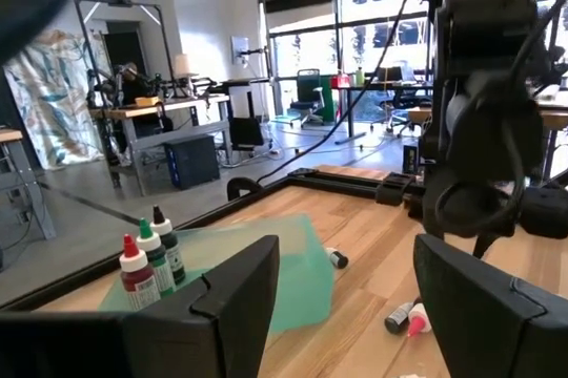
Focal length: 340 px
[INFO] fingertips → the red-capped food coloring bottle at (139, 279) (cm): 35.9
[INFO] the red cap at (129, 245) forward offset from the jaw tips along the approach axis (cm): 24.2
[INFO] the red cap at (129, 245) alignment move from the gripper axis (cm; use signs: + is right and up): -22.3, -13.1
